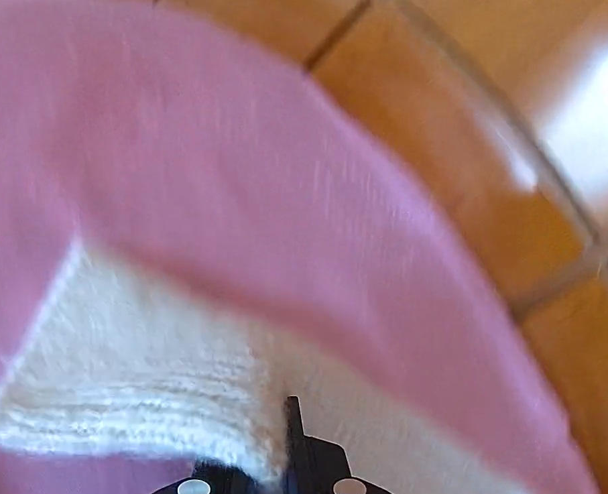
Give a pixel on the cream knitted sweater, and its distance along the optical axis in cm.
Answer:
[137, 371], 10.9 cm

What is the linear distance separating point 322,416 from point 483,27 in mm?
466

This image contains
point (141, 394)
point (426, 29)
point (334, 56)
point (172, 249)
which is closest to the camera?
point (141, 394)

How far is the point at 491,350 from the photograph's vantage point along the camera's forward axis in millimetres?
277

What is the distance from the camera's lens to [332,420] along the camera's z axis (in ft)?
0.491

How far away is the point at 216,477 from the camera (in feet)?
0.247

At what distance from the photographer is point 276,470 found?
81mm

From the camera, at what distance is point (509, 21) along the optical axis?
39.0 cm

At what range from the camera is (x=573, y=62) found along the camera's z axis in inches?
14.18

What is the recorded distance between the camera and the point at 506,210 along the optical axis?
0.438 metres

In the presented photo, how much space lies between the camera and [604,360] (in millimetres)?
386

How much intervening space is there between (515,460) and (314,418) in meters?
0.175

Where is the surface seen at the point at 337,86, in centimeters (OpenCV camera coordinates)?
(4.7, -21.5, 52.5)

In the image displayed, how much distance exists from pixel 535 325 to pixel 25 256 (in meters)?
0.495

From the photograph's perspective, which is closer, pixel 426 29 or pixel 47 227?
pixel 47 227

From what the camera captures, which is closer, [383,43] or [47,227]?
[47,227]

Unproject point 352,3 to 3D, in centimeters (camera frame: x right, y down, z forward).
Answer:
(7.0, -32.8, 48.6)
